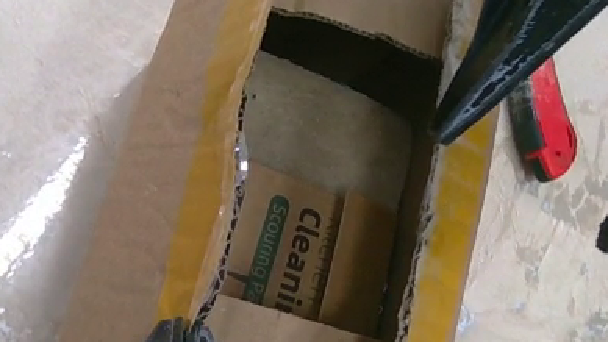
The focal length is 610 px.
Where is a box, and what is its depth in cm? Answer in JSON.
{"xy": [361, 0], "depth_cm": 20.9}
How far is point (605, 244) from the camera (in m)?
0.17
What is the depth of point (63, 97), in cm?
31.9
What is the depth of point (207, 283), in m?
0.15
